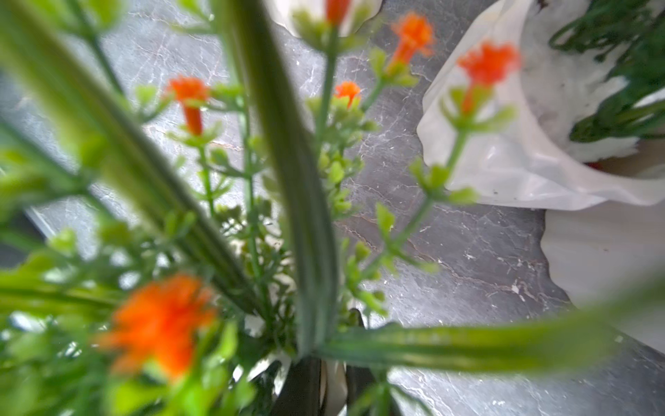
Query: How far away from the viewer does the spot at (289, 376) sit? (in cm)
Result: 6.6 centimeters.
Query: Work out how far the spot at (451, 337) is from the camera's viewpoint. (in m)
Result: Roughly 0.062 meters from the viewpoint.
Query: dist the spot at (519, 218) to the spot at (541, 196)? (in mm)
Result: roughly 69 millimeters
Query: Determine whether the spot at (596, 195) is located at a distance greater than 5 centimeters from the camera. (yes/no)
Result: Yes
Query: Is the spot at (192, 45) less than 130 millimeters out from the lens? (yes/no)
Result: No
